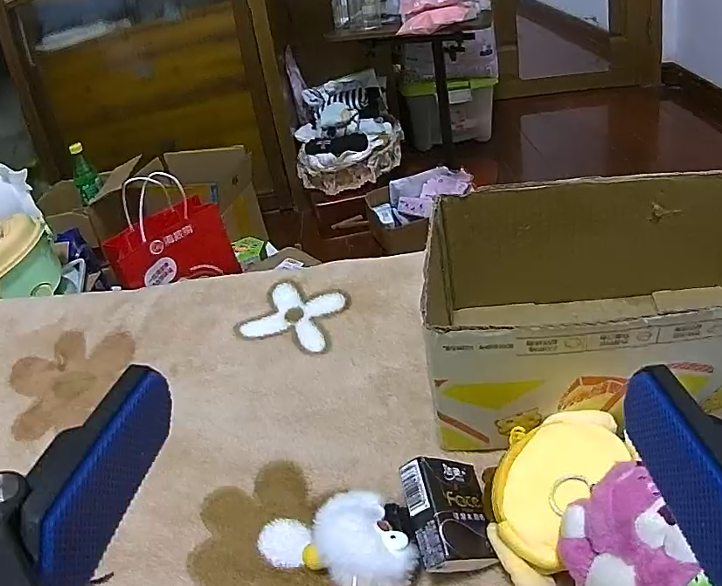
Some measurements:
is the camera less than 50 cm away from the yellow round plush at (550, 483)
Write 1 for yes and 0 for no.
1
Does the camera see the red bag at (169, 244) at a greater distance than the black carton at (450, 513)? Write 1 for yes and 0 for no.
1
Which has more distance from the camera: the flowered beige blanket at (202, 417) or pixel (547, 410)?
flowered beige blanket at (202, 417)
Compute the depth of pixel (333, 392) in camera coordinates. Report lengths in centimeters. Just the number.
39.4
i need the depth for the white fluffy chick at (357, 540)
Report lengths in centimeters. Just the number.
25.8
